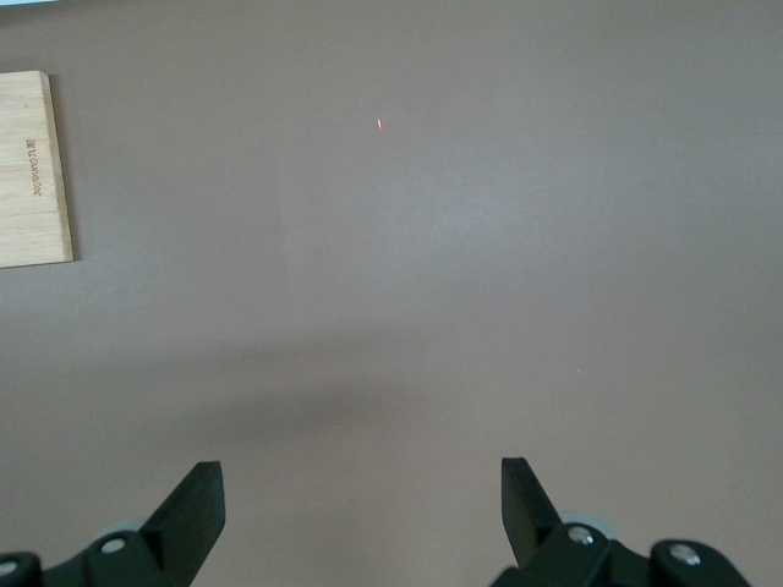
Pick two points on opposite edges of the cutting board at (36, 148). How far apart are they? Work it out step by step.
True size ≈ 24.3 cm
Edge pixels: (36, 71), (36, 263)
Size in pixels = 263 − 71 = 192 px
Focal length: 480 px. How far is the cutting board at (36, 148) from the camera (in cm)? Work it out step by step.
Depth = focal length × true size / size in pixels = 480 × 24.3 / 192 = 60.8 cm
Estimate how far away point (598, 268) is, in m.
0.609
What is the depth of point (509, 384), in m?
0.617
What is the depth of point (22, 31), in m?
0.602
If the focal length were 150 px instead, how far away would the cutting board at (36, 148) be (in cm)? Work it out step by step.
Depth = focal length × true size / size in pixels = 150 × 24.3 / 192 = 19.0 cm
